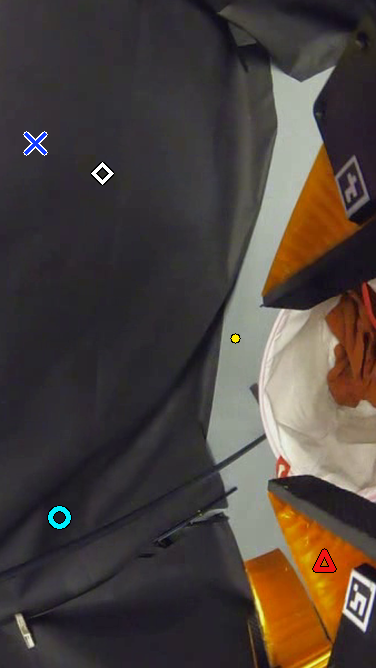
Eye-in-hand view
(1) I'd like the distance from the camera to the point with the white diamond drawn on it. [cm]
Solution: 54.8 centimetres
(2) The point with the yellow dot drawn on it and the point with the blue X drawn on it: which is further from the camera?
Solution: the point with the yellow dot drawn on it
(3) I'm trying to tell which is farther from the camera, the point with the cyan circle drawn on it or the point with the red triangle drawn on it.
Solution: the point with the cyan circle drawn on it
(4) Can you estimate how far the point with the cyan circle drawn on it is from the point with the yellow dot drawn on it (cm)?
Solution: 70.9 centimetres
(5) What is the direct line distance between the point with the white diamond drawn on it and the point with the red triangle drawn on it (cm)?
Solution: 60.8 centimetres
